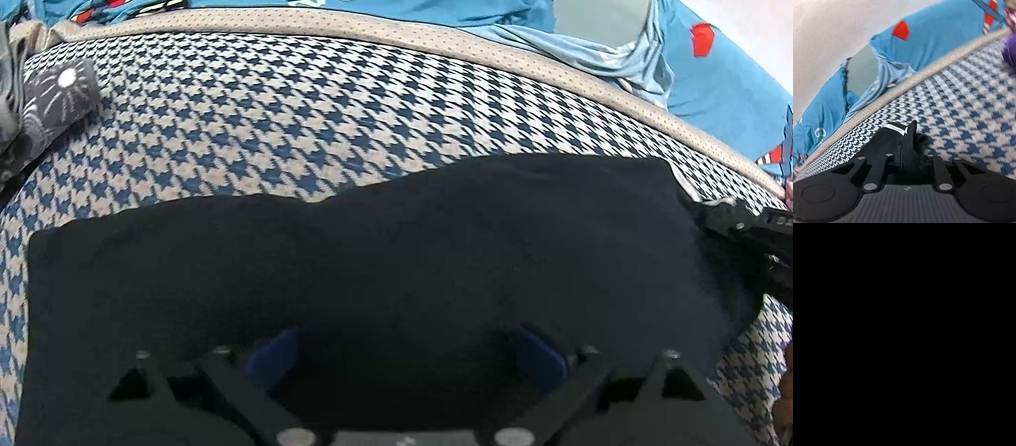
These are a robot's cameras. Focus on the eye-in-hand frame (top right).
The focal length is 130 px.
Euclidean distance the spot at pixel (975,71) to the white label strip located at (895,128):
19 centimetres.
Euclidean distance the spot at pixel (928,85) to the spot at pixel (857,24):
33 centimetres.
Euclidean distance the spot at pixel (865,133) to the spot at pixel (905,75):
18 centimetres.
